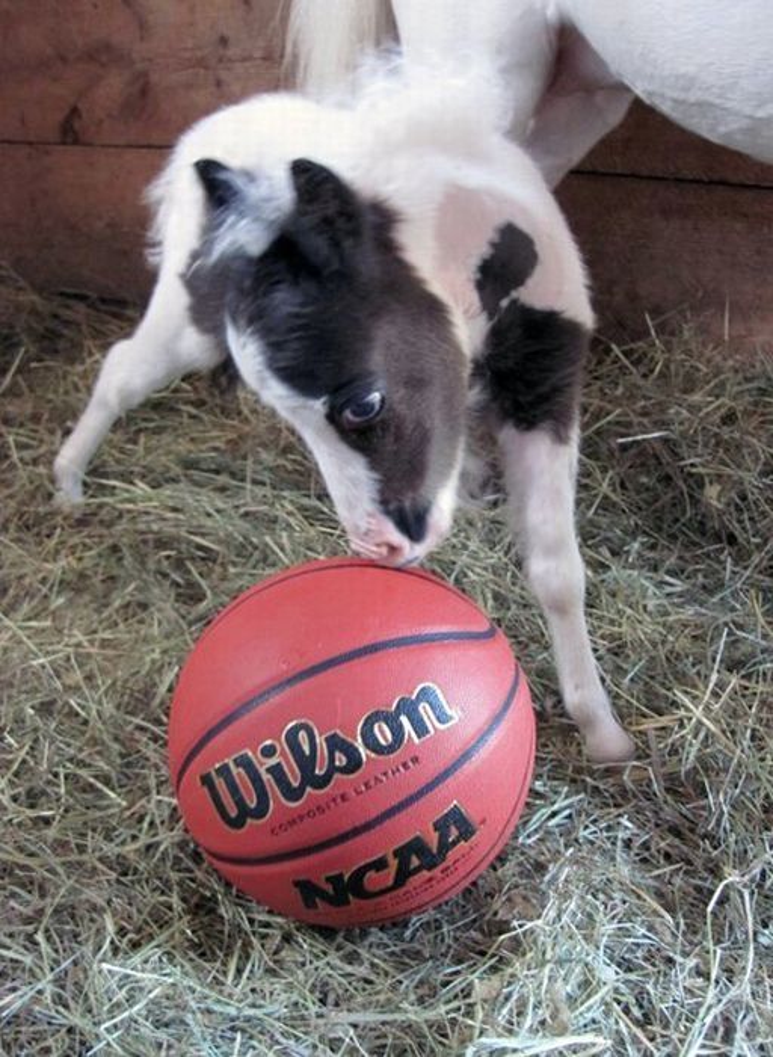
**From this photo, how wide is the basketball near (x=351, y=743)?**
About 23.5 cm.

